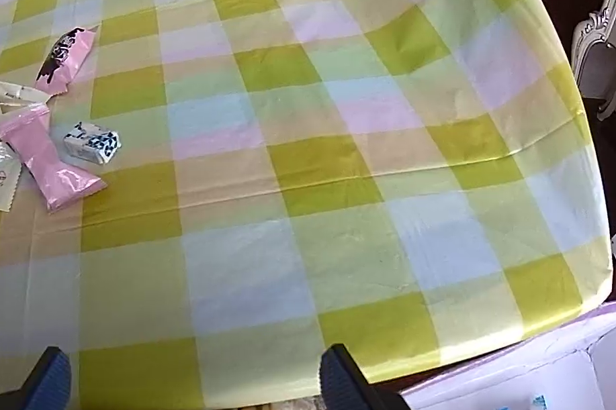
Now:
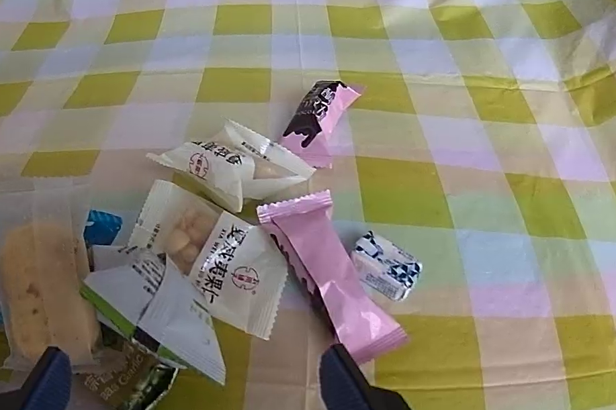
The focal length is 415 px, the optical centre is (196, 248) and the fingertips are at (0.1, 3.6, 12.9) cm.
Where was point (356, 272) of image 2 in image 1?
[62, 150]
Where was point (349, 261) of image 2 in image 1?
[51, 143]
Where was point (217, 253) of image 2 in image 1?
out of view
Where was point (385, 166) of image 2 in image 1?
[117, 78]
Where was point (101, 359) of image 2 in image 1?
out of view
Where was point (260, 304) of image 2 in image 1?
[4, 190]
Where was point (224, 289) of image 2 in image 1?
out of view
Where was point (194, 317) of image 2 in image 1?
out of view
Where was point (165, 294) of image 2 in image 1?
out of view
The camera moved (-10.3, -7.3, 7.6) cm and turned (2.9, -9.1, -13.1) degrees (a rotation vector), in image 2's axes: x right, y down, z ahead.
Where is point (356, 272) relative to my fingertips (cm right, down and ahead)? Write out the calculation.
Same point in image 1: (62, 150)
Lens distortion: too large to triangulate
Estimated depth ≈ 17.1 cm
Right of the camera ≈ 7.0 cm
Down from the camera ≈ 1.1 cm
Offset = (right, down, depth) − fingertips = (7.0, 1.1, 17.1) − (0.1, 3.6, 12.9) = (6.9, -2.5, 4.2) cm
If I closed now, would that point be between the fingertips? no
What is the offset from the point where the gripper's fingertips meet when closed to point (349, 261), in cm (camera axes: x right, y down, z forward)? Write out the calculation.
Same point in image 1: (51, 143)
Lens distortion: too large to triangulate
Estimated depth ≈ 17.3 cm
Right of the camera ≈ 6.7 cm
Down from the camera ≈ 0.6 cm
Offset = (right, down, depth) − fingertips = (6.7, 0.6, 17.3) − (0.1, 3.6, 12.9) = (6.6, -3.0, 4.4) cm
If I closed now, would that point be between the fingertips? no
